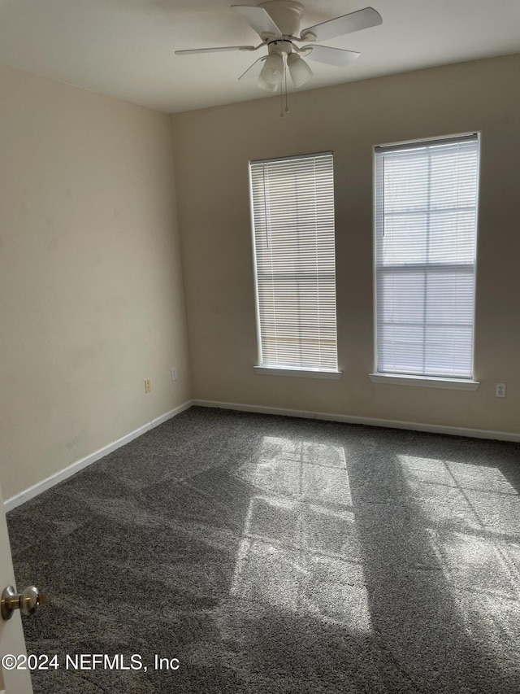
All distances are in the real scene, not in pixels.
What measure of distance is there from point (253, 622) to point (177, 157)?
3.67m

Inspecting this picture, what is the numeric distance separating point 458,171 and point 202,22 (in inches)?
76.7

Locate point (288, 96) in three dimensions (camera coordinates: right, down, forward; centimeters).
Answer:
(21, -190, 377)

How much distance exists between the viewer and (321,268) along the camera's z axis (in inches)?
156

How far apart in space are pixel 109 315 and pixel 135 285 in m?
0.38

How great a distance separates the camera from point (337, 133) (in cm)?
369

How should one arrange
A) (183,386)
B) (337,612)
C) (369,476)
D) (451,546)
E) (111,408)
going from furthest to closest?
(183,386)
(111,408)
(369,476)
(451,546)
(337,612)

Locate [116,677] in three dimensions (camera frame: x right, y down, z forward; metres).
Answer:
(-0.52, 1.19, 1.79)

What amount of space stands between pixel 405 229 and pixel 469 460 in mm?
1683

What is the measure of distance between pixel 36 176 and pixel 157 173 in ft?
4.14

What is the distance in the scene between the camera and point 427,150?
3.48 meters

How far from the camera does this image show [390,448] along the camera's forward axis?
11.7 feet

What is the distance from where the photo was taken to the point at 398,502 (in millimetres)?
2852

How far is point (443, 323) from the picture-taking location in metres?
3.65

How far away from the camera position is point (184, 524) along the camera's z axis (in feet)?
8.93

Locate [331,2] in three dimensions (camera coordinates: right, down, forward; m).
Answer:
(0.34, -1.62, 2.34)

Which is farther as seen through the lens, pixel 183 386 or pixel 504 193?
pixel 183 386

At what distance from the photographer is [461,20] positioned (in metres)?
2.58

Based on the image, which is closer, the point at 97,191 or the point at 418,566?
the point at 418,566

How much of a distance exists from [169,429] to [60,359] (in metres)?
1.18

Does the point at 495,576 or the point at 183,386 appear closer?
the point at 495,576

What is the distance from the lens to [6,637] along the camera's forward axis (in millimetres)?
877

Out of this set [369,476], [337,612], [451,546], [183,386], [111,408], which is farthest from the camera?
[183,386]
